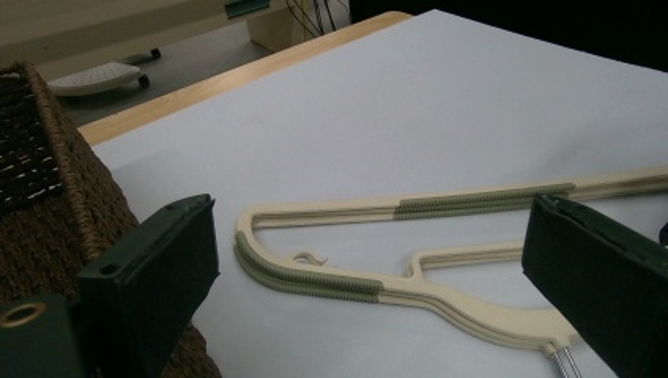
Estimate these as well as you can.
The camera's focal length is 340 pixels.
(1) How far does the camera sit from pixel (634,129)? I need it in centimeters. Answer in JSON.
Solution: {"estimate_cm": 36.0}
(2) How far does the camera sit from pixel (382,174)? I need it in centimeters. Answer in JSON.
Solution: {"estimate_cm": 33.1}
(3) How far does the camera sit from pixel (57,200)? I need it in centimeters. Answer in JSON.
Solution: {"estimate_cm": 31.7}
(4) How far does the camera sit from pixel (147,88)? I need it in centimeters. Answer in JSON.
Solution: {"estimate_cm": 172.7}
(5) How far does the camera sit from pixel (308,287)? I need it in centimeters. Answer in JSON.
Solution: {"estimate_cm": 24.4}
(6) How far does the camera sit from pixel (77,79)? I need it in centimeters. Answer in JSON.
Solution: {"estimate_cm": 155.5}
